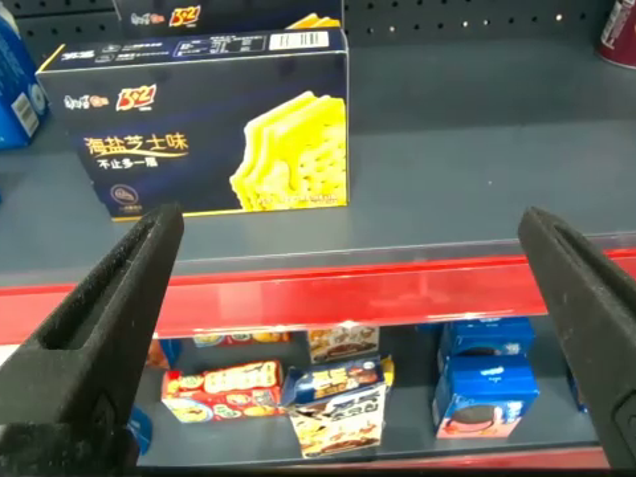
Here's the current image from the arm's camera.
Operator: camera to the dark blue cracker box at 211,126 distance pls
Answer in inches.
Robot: 9.6 in
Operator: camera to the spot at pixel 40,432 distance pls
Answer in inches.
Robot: 2.5 in
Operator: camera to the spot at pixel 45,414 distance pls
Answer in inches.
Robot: 2.6 in
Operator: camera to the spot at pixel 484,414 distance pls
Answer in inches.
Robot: 20.5 in
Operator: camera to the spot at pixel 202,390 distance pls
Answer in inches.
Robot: 21.7 in
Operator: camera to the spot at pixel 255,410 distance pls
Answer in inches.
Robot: 22.8 in
